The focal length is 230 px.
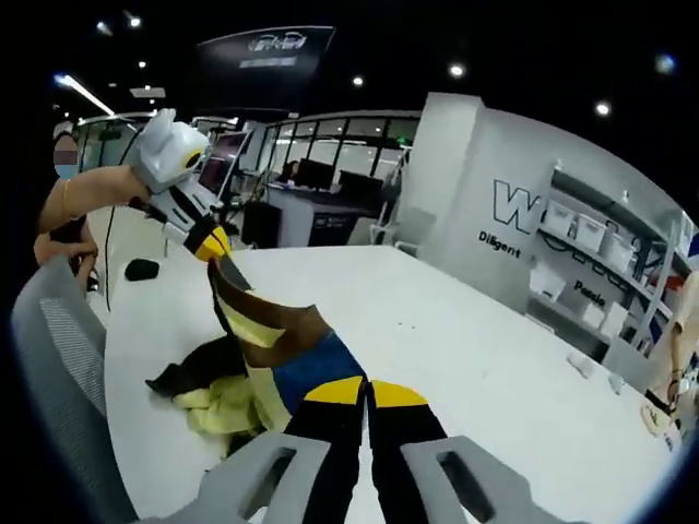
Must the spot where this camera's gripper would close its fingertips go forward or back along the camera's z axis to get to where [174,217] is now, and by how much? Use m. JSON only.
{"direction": "forward", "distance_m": 0.059}

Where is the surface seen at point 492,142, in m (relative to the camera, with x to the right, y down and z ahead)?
(1.513, -1.525, 2.063)

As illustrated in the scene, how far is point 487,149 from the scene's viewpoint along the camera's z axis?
2.11 m

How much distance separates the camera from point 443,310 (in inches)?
25.98

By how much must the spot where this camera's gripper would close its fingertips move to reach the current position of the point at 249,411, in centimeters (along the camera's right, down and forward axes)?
(-13.7, 9.8, 7.2)

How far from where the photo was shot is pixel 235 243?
2422mm

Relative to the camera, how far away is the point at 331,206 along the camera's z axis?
2252 mm

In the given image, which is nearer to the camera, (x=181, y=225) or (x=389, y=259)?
(x=181, y=225)

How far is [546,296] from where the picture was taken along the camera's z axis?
64.55 inches

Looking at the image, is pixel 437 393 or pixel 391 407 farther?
pixel 437 393

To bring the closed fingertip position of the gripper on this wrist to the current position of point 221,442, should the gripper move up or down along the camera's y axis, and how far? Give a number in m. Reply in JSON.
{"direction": "down", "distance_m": 0.134}

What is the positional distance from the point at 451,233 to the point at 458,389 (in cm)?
246.5

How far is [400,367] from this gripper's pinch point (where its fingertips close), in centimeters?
28.8

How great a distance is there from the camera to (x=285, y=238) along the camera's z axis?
7.968ft

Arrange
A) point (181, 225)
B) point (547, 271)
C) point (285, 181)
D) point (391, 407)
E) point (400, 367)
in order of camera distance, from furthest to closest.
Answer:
point (285, 181)
point (547, 271)
point (400, 367)
point (181, 225)
point (391, 407)

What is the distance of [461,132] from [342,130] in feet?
8.73

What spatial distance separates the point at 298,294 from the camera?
20.61 inches

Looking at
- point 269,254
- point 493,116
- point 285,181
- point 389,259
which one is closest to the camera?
point 269,254

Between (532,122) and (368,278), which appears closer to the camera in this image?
(368,278)

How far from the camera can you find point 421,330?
52.2 cm

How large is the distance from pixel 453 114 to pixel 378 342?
2.73 m

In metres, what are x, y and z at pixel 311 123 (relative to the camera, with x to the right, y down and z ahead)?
(-1.161, -3.421, 4.396)

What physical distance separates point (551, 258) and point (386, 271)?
2.15 meters

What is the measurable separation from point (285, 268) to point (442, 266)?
2.35m

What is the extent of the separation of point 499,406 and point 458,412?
0.343 feet

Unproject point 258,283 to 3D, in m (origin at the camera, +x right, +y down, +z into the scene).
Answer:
(-0.249, 0.025, 0.511)

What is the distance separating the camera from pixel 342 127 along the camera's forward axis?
386.9cm
